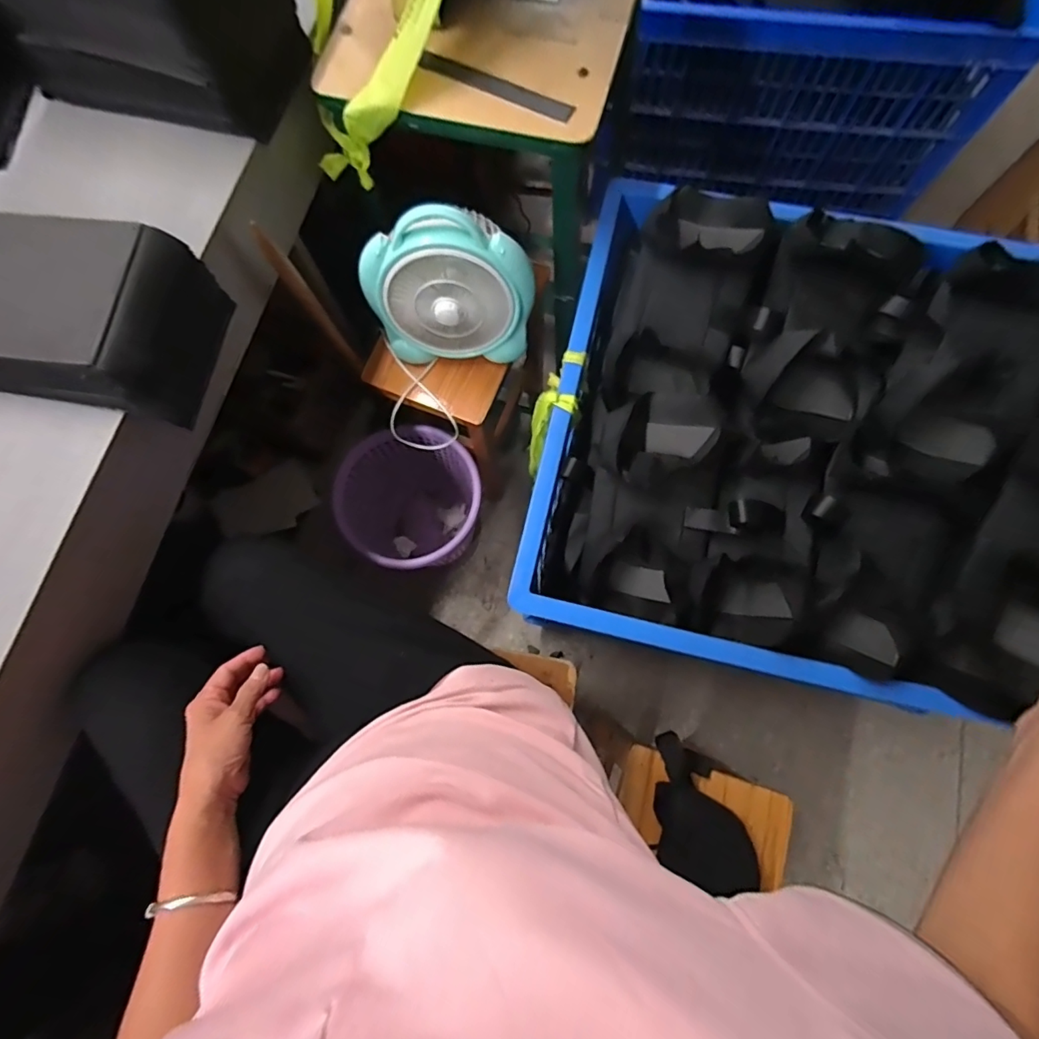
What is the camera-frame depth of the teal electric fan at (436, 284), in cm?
76.4
